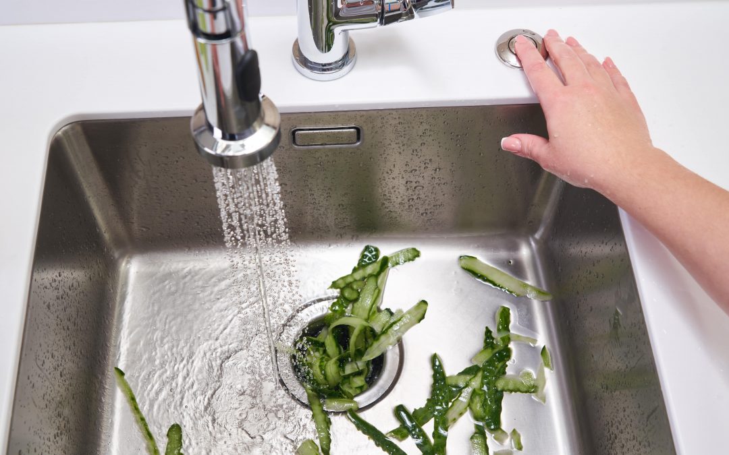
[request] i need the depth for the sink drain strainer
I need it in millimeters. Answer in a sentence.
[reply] It's about 886 millimeters away.
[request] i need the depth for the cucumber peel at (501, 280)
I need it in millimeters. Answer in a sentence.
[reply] It's about 898 millimeters away.
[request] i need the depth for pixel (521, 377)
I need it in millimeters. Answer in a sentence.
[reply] It's about 855 millimeters away.
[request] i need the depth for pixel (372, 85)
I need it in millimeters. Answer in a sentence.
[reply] It's about 808 millimeters away.
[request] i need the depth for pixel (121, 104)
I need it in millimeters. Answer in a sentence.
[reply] It's about 796 millimeters away.
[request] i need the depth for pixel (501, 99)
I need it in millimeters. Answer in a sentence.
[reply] It's about 804 millimeters away.
